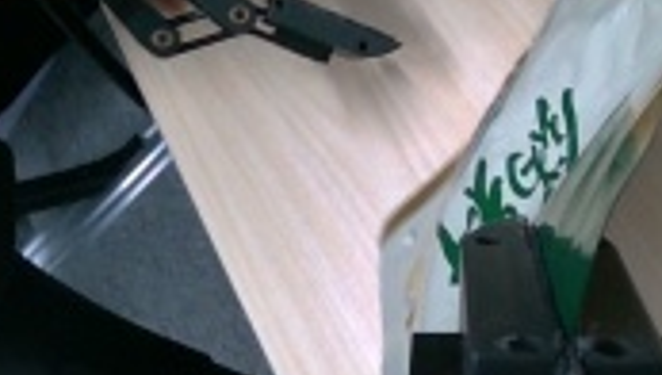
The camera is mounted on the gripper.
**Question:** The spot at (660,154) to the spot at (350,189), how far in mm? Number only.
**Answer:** 102

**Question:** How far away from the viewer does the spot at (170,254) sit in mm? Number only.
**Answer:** 1284

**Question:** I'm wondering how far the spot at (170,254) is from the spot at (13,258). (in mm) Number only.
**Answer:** 943

